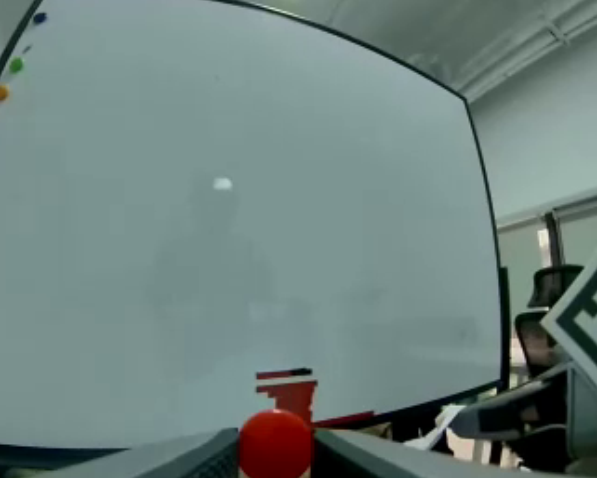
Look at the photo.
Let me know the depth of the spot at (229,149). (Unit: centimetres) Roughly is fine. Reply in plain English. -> The distance from the camera to the spot at (229,149) is 46 centimetres.
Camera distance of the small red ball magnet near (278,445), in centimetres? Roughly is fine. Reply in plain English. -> Looking through the camera, the small red ball magnet near (278,445) is about 9 centimetres away.
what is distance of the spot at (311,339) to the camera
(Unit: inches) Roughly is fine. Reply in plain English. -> The range from the camera to the spot at (311,339) is 17 inches.
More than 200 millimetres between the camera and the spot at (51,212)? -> Yes
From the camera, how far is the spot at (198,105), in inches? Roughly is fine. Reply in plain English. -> The spot at (198,105) sits 18 inches from the camera.
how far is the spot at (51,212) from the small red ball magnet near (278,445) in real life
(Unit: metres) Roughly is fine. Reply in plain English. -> The direct distance between the small red ball magnet near (278,445) and the spot at (51,212) works out to 0.42 metres.
